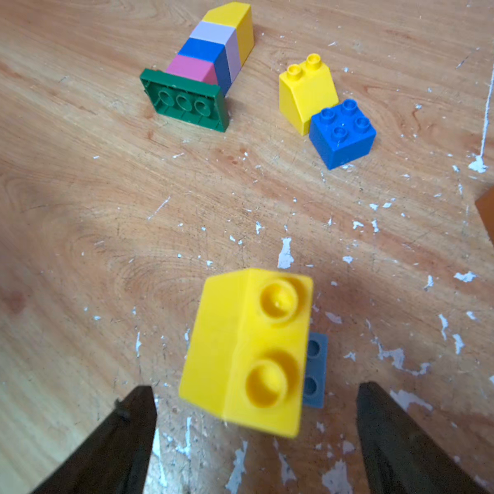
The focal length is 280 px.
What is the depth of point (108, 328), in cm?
16.4
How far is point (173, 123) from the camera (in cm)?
22.5
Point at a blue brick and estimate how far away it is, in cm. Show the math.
Location: (342, 129)
Opposite edges: (327, 108), (356, 158)
Apparent size = √((356 − 327)² + (158 − 108)²) = 58 px
Physical size ≈ 3.7 cm
Distance = focal length × physical size ÷ apparent size = 280 × 3.7 ÷ 58 = 17.9 cm
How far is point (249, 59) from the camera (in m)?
0.247
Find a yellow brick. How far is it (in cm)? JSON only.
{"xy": [243, 376], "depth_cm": 5.8}
